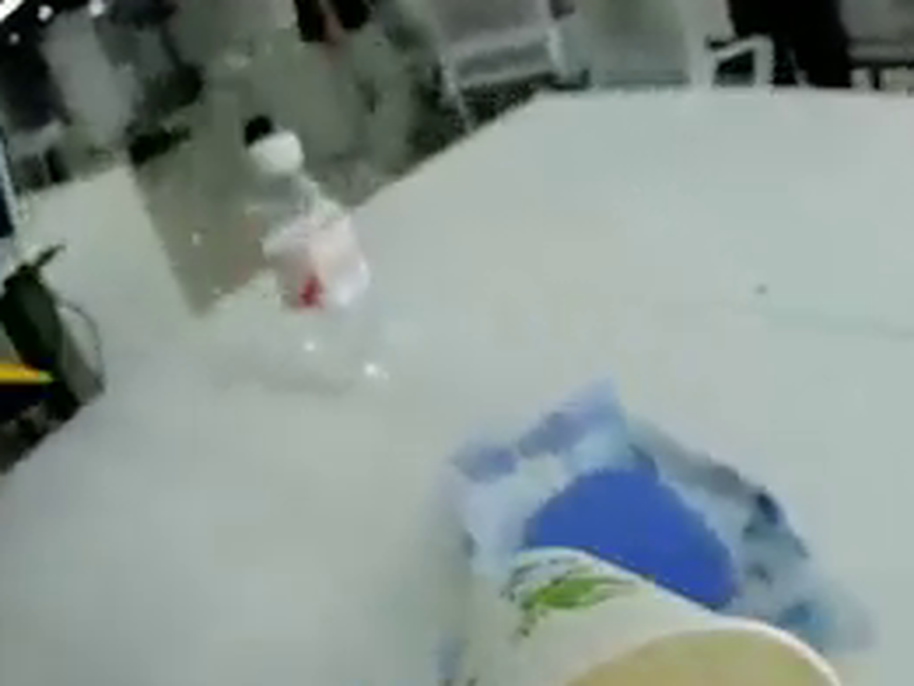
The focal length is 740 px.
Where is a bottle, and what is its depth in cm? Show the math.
Pixel: (309, 243)
Edge pixels: (268, 262), (356, 237)
Size in the image = √((356 − 268)² + (262 − 237)²) = 91 px
True size ≈ 5.9 cm
Distance = focal length × true size ÷ size in the image = 740 × 5.9 ÷ 91 = 48.0 cm
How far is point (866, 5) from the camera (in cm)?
216.3
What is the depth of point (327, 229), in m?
0.451
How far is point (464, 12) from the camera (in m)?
2.521
